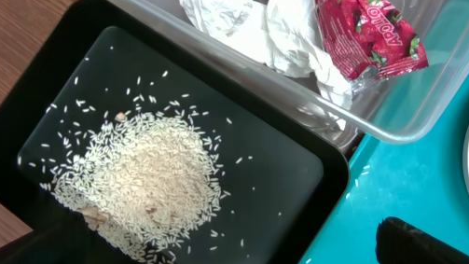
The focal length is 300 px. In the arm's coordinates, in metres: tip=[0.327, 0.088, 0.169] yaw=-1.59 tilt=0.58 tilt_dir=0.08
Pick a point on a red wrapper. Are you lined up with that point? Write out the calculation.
Red wrapper: at (370, 38)
Spot straight below the gripper: (246, 184)
Error right in the image: about 0.088 m
Error up in the image: about 0.105 m
Image right, in the arm's axes = (cos(yaw), sin(yaw)) = (cos(-1.59), sin(-1.59)) = (-0.019, -1.000)
Image up, in the arm's axes = (-sin(yaw), cos(yaw)) = (1.000, -0.019)
Move = error right * image right + error up * image up = 0.088 * (-0.019, -1.000) + 0.105 * (1.000, -0.019) = (0.103, -0.090) m
New position = tip + move = (0.327, 0.088) + (0.103, -0.090) = (0.430, -0.002) m
Length of the move = sqrt(0.103^2 + (-0.090)^2) = 0.137 m
Lined up (within 0.02 m)? 0.137 >= 0.02, so no
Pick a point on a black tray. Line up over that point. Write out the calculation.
Black tray: at (93, 18)
Spot straight below the gripper: (246, 184)
Error right in the image: about -0.140 m
Error up in the image: about 0.148 m
Image right, in the arm's axes = (cos(yaw), sin(yaw)) = (cos(-1.59), sin(-1.59)) = (-0.019, -1.000)
Image up, in the arm's axes = (-sin(yaw), cos(yaw)) = (1.000, -0.019)
Move = error right * image right + error up * image up = -0.140 * (-0.019, -1.000) + 0.148 * (1.000, -0.019) = (0.151, 0.137) m
New position = tip + move = (0.327, 0.088) + (0.151, 0.137) = (0.478, 0.225) m
Length of the move = sqrt(0.151^2 + 0.137^2) = 0.204 m
Already lined up (within 0.02 m)? 0.204 >= 0.02, so no
